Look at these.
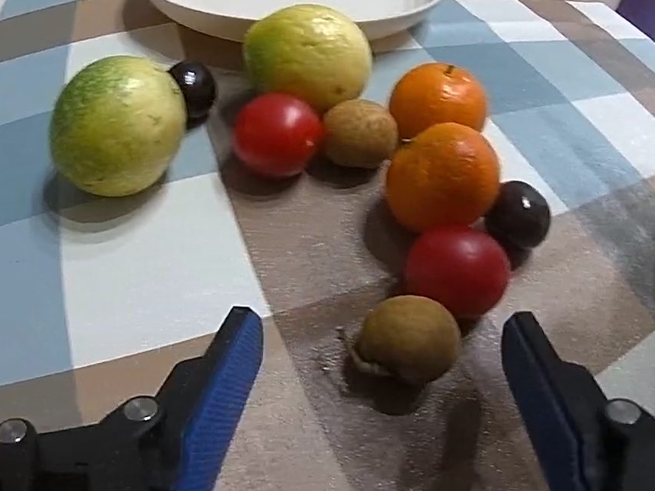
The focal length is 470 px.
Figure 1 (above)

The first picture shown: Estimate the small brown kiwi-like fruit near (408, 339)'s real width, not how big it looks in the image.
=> approximately 1.1 inches
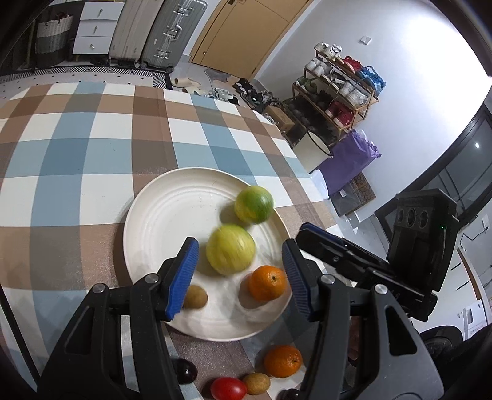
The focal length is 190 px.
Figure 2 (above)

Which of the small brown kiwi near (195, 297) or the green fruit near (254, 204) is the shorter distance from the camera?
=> the small brown kiwi
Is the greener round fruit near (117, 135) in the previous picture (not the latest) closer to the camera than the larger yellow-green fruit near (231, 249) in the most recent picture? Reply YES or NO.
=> YES
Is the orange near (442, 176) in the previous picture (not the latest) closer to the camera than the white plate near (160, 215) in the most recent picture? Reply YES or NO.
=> YES
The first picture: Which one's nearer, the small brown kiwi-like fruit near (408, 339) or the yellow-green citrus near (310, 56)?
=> the small brown kiwi-like fruit
